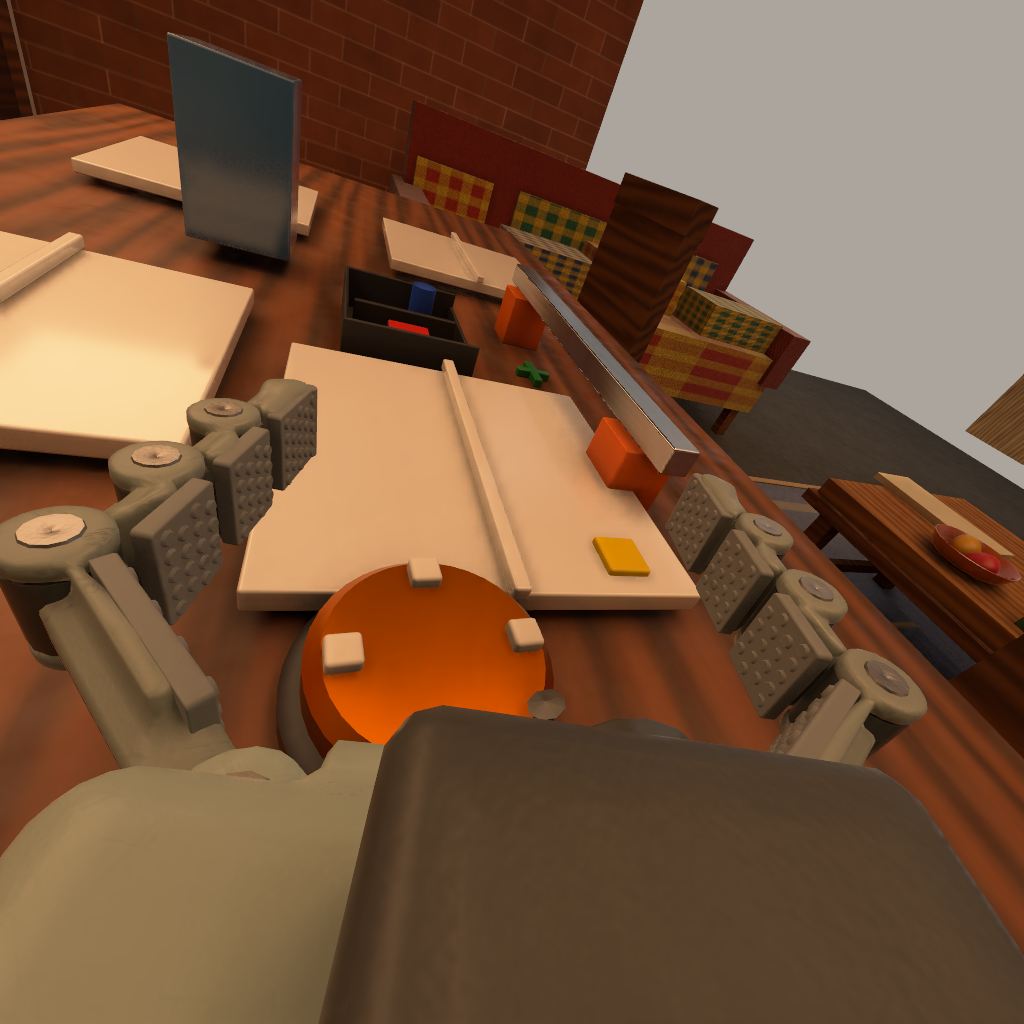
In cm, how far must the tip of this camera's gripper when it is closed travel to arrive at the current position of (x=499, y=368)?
42.6

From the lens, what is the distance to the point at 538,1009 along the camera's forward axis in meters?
0.016

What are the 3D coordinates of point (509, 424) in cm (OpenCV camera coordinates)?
(-0.2, -7.3, 39.4)

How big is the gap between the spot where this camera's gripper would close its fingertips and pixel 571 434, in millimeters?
278

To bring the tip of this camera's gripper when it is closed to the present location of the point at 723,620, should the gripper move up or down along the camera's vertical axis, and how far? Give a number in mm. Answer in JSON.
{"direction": "down", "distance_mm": 44}

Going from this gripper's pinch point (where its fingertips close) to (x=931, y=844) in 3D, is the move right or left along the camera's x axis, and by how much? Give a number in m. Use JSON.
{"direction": "right", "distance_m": 0.023}

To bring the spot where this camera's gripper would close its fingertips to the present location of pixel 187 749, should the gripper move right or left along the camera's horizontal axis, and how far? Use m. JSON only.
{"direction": "left", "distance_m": 0.038}

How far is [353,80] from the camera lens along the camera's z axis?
2.363m

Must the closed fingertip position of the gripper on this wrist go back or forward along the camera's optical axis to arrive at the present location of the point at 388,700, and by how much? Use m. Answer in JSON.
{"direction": "forward", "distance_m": 0.021}

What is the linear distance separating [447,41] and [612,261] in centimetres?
189.6

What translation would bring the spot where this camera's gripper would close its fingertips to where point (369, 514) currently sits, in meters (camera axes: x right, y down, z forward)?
(-0.077, 0.017, 0.112)

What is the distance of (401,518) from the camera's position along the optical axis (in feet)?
0.874

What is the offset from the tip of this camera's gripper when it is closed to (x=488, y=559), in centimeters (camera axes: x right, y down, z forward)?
(-1.2, 4.2, 11.4)

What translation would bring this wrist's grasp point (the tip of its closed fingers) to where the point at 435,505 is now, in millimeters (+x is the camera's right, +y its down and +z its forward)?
(-45, 12, 135)

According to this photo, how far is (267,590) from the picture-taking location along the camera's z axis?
8.10 inches

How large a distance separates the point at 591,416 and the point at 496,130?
2925 mm

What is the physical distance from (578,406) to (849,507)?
138.0 cm

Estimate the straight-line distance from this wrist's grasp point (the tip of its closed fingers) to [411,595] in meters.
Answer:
0.090

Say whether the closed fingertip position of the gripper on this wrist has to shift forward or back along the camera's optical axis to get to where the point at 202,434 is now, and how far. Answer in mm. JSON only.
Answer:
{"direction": "back", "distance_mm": 43}

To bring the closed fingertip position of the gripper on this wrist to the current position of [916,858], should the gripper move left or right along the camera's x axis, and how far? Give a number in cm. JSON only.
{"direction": "right", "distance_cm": 2.2}
